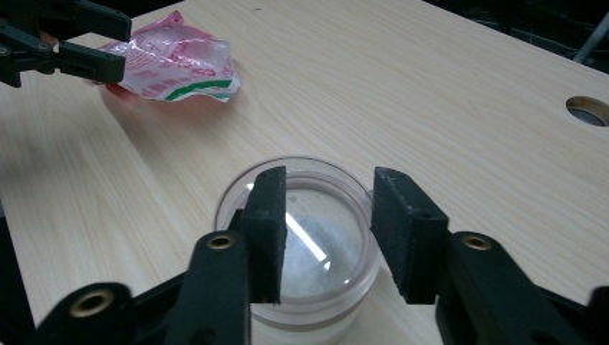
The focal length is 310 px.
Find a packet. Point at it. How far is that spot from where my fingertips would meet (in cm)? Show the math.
Where the fingertips would meet: at (328, 190), depth ≈ 11.2 cm
Packet: at (178, 66), depth ≈ 33.4 cm
Ahead = object depth − fingertip depth = 33.4 − 11.2 = 22.2 cm
Right of the fingertips ≈ -14.3 cm
Down from the fingertips ≈ -12.0 cm
Total distance = √(ahead² + right² + down²) = √(22.2² + (-14.3)² + (-12.0)²) = 29.0 cm
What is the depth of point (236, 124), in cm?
33.1
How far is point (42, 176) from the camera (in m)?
0.292
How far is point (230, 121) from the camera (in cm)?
33.4
